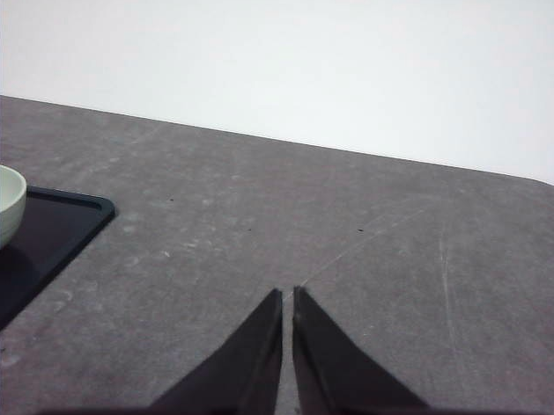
### I'd like the distance from the camera to the surface at (138, 332). Answer in millimeters. A rough figure will do.
~293 mm.

### What depth would a depth sensor at the camera report for the surface at (314, 330) (millimeters)? A rough figure will do.
~96 mm.

### So how far away from us is the surface at (100, 163) in this picture (millimeters)? A rough figure will do.
~541 mm.

### Report the depth value at the surface at (523, 345). Answer in millimeters. A rough figure will do.
~330 mm.

### Say the depth of the surface at (414, 70). Answer in millimeters. A rough figure will do.
~653 mm.

### Distance from the surface at (523, 345) to the surface at (314, 330) (millimeters)? A rough figure will do.
~319 mm.

